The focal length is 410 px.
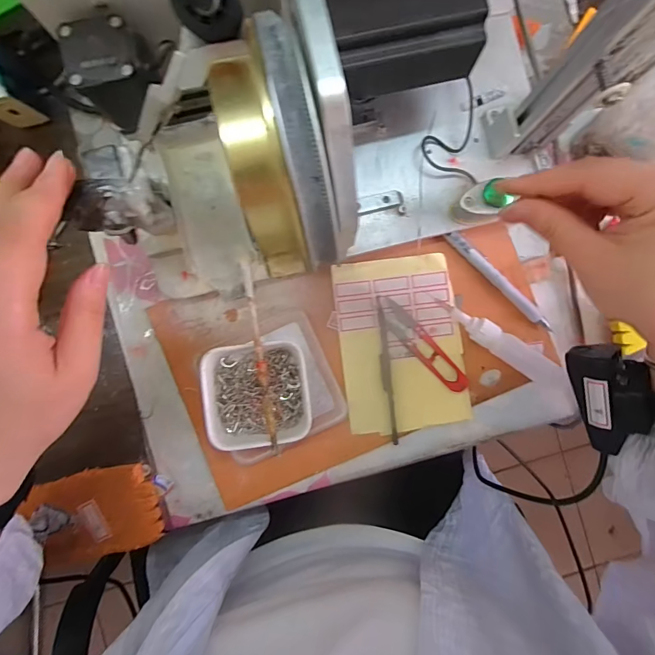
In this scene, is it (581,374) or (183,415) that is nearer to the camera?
(581,374)

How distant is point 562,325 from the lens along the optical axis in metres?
0.373

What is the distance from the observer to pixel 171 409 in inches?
14.58

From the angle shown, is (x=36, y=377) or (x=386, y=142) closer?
(x=36, y=377)

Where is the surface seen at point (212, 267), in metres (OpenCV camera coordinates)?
(-0.094, -0.050, 0.346)

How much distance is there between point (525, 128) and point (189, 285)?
11.53 inches

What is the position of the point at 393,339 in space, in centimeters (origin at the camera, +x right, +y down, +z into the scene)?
(5.9, 1.0, 36.0)

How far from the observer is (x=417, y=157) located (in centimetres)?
35.1

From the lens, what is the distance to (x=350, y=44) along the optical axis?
0.247 meters

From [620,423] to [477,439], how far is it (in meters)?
0.126

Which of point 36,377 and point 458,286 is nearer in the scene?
point 36,377

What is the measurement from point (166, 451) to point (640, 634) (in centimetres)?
36.4

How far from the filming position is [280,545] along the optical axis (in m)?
0.405

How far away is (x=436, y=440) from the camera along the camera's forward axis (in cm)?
36.6

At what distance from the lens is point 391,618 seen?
0.818 ft

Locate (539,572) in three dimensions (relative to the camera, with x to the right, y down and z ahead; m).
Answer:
(0.147, 0.170, 0.279)

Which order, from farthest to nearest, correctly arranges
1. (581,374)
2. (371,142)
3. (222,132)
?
(371,142), (581,374), (222,132)

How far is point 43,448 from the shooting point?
0.775 ft

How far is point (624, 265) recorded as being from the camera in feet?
0.694

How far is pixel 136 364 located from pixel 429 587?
28.9 centimetres

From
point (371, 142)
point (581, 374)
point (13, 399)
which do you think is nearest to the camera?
point (13, 399)

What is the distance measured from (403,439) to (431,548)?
0.318 feet

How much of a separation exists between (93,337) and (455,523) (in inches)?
15.13
